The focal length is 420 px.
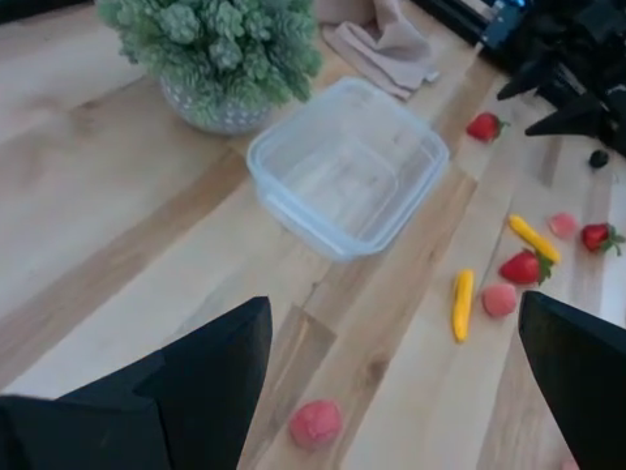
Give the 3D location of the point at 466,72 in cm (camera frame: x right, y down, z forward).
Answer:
(22.2, -23.5, 59.3)

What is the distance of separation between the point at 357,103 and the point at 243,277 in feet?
0.691

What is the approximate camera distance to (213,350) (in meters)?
0.076

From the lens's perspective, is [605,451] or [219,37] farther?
[219,37]

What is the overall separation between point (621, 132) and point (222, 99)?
0.410 meters

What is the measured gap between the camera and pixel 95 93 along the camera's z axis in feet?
1.166

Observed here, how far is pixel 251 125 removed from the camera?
36.3 cm

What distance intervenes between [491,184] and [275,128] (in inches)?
10.73

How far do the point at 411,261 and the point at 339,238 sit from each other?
0.328ft

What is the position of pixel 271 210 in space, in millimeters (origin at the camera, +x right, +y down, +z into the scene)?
(-32, -19, 347)

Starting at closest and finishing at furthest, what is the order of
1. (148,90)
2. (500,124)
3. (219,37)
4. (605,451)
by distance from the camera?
(605,451) < (219,37) < (148,90) < (500,124)

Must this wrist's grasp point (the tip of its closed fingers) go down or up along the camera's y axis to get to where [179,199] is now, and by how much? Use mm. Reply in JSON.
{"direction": "up", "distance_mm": 47}

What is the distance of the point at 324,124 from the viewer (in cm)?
40.6

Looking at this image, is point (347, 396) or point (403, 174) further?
point (403, 174)

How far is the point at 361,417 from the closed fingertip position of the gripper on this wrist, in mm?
199

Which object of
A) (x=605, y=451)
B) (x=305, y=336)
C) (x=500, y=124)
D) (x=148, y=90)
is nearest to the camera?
(x=605, y=451)

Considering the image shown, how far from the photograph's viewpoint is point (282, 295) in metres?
0.309

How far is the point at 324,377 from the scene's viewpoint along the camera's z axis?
0.285m

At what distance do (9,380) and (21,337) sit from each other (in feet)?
0.076

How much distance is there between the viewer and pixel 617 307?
0.424 metres

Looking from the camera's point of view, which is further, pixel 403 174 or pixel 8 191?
pixel 403 174

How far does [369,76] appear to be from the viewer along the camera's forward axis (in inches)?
19.64

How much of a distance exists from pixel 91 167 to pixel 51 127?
44 millimetres

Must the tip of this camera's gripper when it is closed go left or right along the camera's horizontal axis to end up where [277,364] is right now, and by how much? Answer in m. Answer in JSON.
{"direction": "left", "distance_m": 0.044}

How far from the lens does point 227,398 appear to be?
0.080m

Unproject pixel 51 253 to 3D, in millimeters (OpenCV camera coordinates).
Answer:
(-160, 12, 276)

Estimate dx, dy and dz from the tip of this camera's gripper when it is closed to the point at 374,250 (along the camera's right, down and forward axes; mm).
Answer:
(23, -10, 185)
